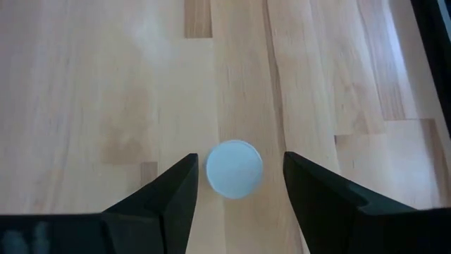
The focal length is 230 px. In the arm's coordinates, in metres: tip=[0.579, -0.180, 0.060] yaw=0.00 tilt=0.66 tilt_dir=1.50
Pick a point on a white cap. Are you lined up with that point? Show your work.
White cap: at (234, 169)
Going straight down, the gripper lands at: (247, 164)
Error right in the image ≈ -0.007 m
Error up in the image ≈ -0.003 m
Image right, in the arm's axes = (cos(yaw), sin(yaw)) = (cos(0.00), sin(0.00)) = (1.000, 0.000)
Image up, in the arm's axes = (-sin(yaw), cos(yaw)) = (0.000, 1.000)
Move = error right × image right + error up × image up = -0.007 × (1.000, 0.000) + (-0.003) × (0.000, 1.000) = (-0.007, -0.003) m
Target = tip + move = (0.579, -0.180) + (-0.007, -0.003) = (0.572, -0.183) m
Length of the move = √((-0.007)² + (-0.003)²) = 0.008 m
Lined up (within 0.02 m)? 0.008 < 0.02, so yes
